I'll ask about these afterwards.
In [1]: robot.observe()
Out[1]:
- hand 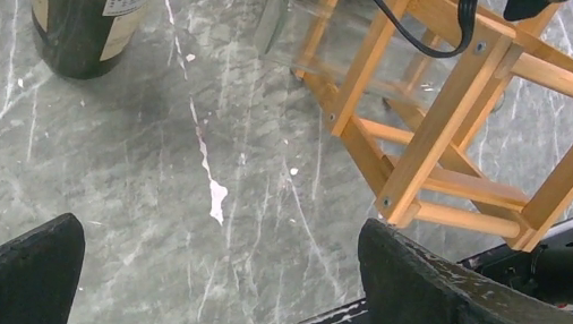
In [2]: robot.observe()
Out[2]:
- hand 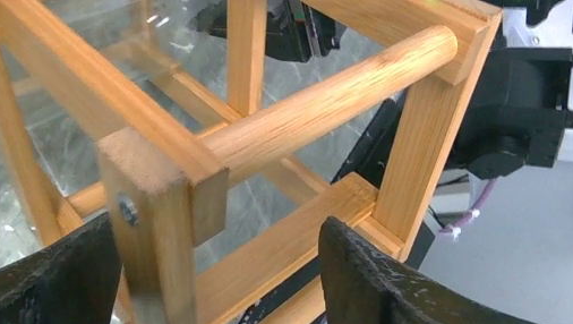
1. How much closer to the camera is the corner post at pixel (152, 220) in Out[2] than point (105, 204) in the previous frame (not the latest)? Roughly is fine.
289 millimetres.
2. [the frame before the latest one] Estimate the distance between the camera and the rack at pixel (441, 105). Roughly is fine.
287 millimetres.
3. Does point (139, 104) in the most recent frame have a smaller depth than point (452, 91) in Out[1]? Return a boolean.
True
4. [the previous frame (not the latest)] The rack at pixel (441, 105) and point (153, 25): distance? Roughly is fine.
263 millimetres.
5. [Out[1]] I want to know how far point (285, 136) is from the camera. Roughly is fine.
469 millimetres.
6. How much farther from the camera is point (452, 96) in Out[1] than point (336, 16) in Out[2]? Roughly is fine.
105 millimetres.
